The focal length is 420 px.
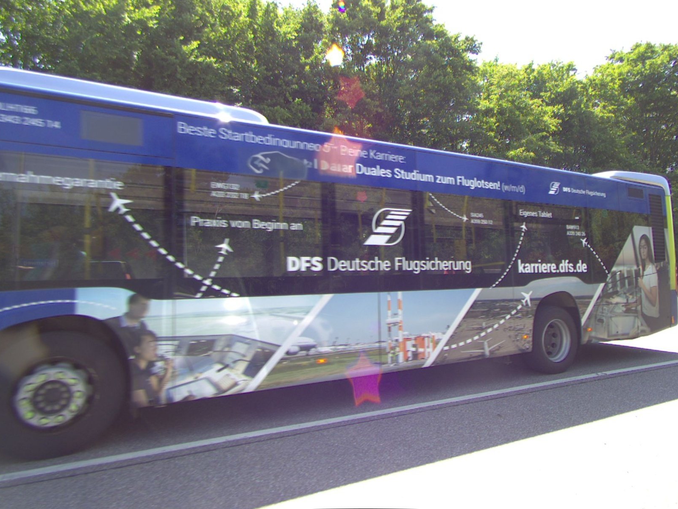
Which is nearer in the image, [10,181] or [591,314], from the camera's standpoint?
[10,181]

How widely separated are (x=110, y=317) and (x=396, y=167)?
3231mm

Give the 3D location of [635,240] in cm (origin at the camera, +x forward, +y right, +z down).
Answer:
(695, 518, -24)

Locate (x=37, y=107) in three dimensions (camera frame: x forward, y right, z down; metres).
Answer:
(3.48, -2.38, -1.11)

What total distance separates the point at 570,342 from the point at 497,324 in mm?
1527

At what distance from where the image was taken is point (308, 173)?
4375 millimetres

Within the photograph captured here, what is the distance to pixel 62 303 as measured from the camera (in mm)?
3444

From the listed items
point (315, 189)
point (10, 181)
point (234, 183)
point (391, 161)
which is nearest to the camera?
point (10, 181)

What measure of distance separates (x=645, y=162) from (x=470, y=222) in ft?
86.5

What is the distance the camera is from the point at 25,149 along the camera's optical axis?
3.44 metres

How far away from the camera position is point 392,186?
4788 mm

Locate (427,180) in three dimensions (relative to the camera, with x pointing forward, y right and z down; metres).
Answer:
(5.01, 1.08, -0.87)

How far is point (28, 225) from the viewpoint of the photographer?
3.41m

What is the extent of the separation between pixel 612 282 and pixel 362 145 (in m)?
4.69

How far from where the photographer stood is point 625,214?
7.66m

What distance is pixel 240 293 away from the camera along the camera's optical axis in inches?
157

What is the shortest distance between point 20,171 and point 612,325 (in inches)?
299

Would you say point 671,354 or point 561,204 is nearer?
point 561,204

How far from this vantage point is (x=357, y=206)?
275 inches

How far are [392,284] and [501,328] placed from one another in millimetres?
1744

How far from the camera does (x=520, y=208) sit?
8194 millimetres

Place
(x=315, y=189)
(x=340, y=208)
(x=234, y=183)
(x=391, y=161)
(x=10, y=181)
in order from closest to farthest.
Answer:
(x=10, y=181)
(x=391, y=161)
(x=234, y=183)
(x=315, y=189)
(x=340, y=208)

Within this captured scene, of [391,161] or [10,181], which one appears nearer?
[10,181]
